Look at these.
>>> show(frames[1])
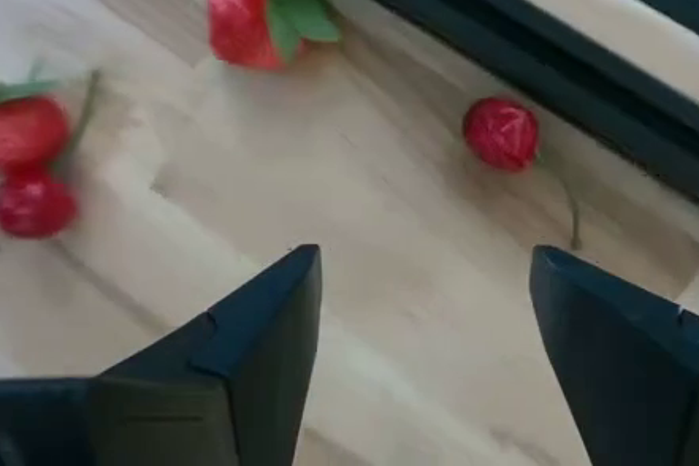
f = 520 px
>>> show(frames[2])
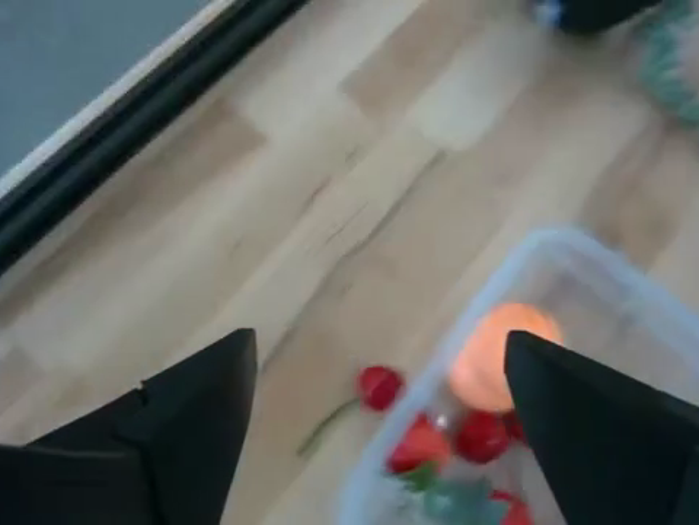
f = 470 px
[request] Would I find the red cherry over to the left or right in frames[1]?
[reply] left
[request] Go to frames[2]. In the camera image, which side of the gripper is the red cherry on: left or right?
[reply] right
